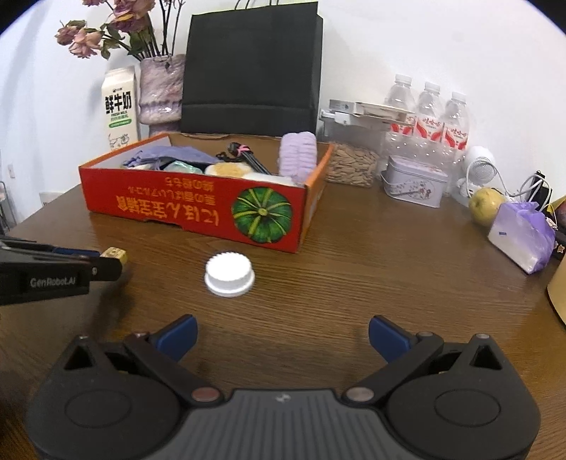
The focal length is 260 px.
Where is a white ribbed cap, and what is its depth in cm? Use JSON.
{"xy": [230, 277], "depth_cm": 20.0}
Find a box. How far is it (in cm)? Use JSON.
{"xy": [195, 202], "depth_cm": 24.9}
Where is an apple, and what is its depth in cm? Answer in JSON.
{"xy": [484, 203], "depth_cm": 33.6}
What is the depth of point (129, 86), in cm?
37.5
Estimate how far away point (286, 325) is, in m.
0.184
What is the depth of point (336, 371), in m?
0.155
